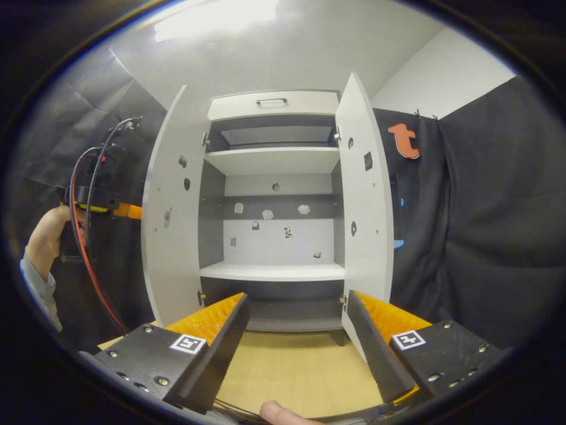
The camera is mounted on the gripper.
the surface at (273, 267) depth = 0.664 meters
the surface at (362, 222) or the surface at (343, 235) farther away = the surface at (343, 235)
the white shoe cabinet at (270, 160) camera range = 0.639 meters
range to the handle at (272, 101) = 0.552 meters
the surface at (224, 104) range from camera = 0.557 meters
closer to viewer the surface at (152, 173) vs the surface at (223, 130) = the surface at (152, 173)
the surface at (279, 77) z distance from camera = 1.750 meters
